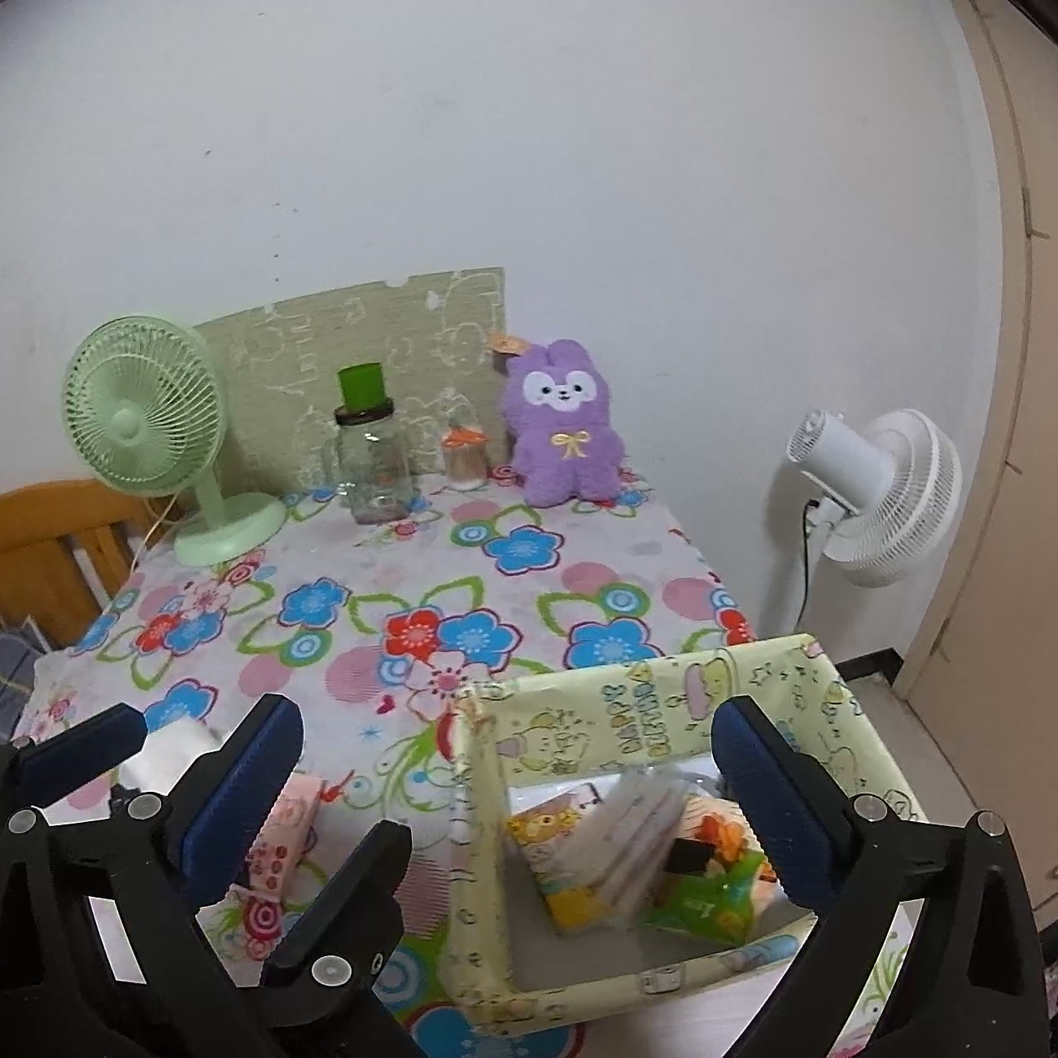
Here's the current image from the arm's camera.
Prompt: Left or right: which way does the box at 574,725 travel to reach the green desk fan in this shot?
Response: Left

Prompt: To put the box at 574,725 at the green desk fan, which way in the frame must it move? Answer with up or down.
Response: Up

Prompt: Vertical direction only, in the image: which way is the box at 574,725 from the purple plush, up or down?
Response: Down

Prompt: In the frame, is the purple plush to the right or to the left of the green desk fan?
Response: Right

Prompt: Would the robot find the purple plush too wide for its fingers, which open to 8 cm? (Y/N)
Response: Y

Prompt: To end up at the green desk fan, does the purple plush have to move farther from the camera or closer to it?
Response: Closer

Prompt: When the purple plush is moved over to the box at 574,725, does it end up farther from the camera or closer to it?
Response: Closer

